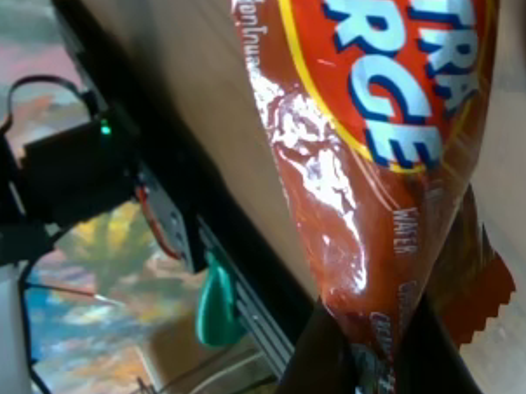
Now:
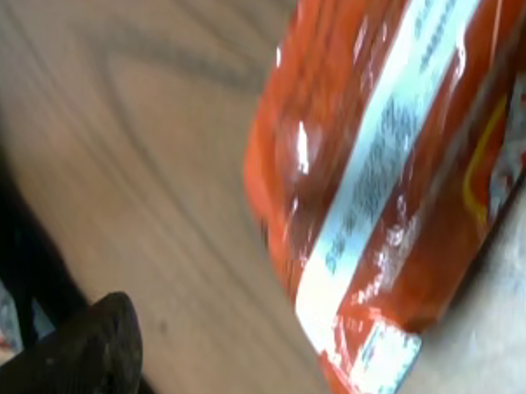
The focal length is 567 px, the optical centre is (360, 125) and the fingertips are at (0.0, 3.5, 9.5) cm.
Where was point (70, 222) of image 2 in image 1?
[227, 139]
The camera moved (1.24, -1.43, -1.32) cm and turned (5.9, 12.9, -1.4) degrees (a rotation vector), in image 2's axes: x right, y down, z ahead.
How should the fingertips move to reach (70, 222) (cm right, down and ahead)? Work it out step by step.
Match in image 1: (227, 139)
Lens distortion: small
With the camera's turn undone = (227, 139) rotated by (-5.9, -12.9, 1.4) degrees = (79, 196)
Shift in y = 196 − 222 = -26 px
Pixels from centre = 196 − 125 = 71 px
Depth = (focal length × move down − pixels from centre × move ahead) / shift = (567 × (-1.43) − 71 × (-1.32)) / (-26) = (-810.81 − (-93.72)) / (-26) = -717.09 / (-26) = 27.6 cm
Right of the camera = (x − centre x) × depth / focal length = (70 − 360) × 27.6 / 567 = -14.1 cm
Down from the camera = (y − centre y) × depth / focal length = (222 − 125) × 27.6 / 567 = 4.7 cm
Offset = (right, down, depth) − fingertips = (-14.1, 4.7, 27.6) − (0.0, 3.5, 9.5) = (-14.1, 1.2, 18.1) cm
Between the fingers? no
